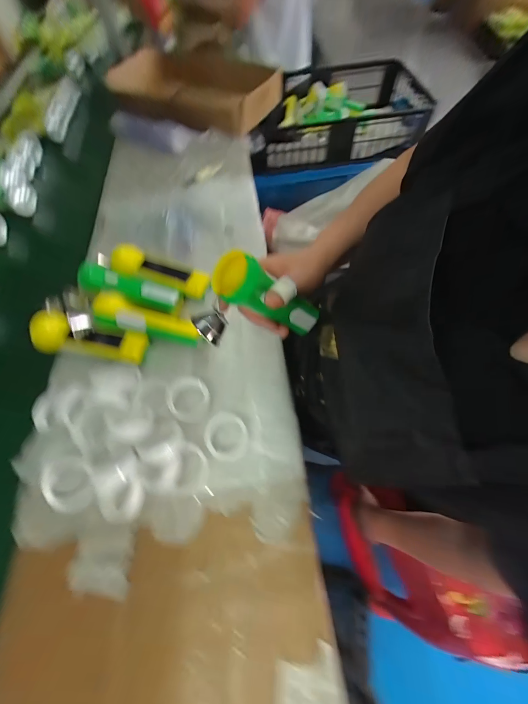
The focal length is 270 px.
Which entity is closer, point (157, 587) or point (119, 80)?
point (157, 587)

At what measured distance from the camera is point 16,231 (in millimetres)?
578

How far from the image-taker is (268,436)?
33.7 centimetres

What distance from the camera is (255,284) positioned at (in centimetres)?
27.0

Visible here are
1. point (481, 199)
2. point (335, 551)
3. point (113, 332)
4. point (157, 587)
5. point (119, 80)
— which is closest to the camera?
point (481, 199)

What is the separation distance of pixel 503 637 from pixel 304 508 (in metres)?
0.414

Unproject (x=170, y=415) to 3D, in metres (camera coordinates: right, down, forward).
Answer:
(-0.118, 0.081, 0.338)

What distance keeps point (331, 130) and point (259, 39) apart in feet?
2.315

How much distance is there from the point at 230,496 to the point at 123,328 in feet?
0.903

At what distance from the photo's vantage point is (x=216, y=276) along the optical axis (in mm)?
262

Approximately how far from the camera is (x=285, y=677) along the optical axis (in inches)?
9.59

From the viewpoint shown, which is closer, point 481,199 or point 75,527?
point 481,199

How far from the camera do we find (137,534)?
0.301 meters

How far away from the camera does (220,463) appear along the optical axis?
1.056 feet

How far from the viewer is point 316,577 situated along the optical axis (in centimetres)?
27.4

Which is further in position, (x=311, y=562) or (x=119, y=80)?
(x=119, y=80)

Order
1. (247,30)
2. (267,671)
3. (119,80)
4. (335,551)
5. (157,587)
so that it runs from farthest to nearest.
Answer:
(247,30) > (335,551) > (119,80) > (157,587) > (267,671)

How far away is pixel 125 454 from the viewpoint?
304 mm

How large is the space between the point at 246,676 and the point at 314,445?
0.932ft

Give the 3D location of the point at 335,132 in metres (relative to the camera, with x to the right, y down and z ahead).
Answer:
(0.227, -0.696, 0.850)

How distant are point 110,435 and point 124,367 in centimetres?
10.8

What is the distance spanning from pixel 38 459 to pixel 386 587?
0.784 meters

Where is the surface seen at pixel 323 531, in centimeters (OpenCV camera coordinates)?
(19.2, 58.2, 86.5)
